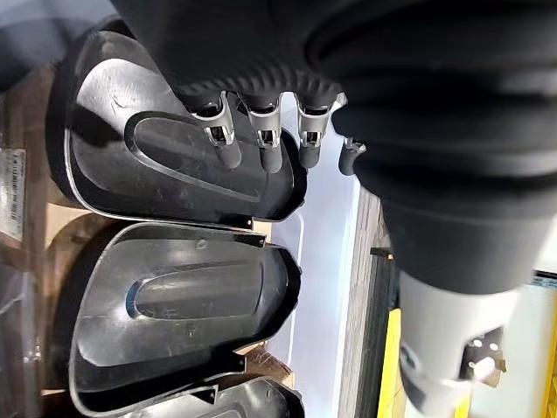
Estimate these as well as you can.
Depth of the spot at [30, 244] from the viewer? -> About 21.9 centimeters.
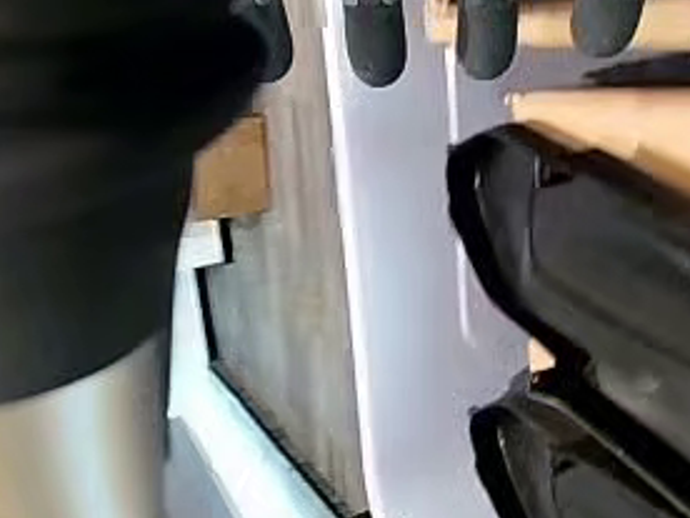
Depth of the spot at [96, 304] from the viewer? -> About 6.6 centimeters.
